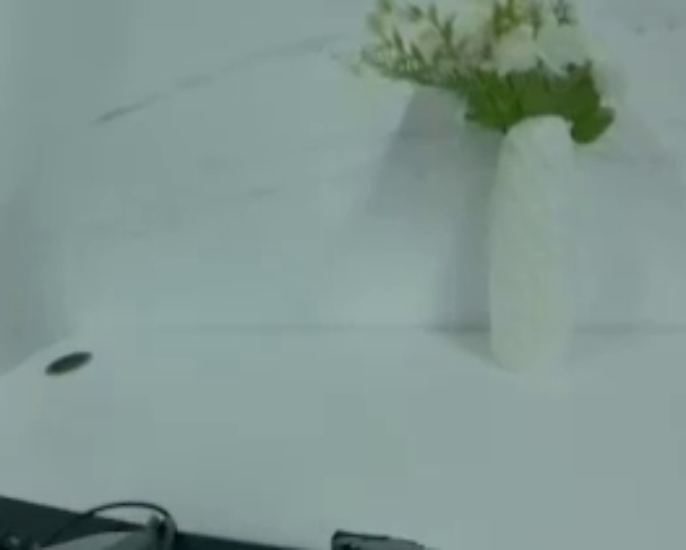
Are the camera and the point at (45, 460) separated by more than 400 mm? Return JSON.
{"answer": false}
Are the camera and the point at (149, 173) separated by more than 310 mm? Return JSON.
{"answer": true}
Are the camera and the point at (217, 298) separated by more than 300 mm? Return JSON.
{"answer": true}
